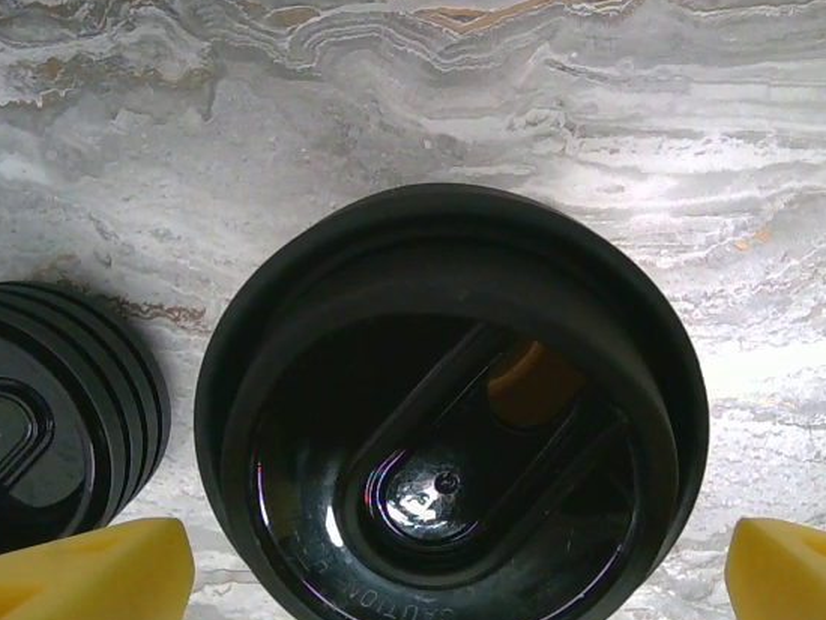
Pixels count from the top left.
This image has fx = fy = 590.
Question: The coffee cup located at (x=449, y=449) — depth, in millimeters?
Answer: 105 mm

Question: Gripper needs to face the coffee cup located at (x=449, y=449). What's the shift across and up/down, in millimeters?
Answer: Left by 1 mm / up by 7 mm

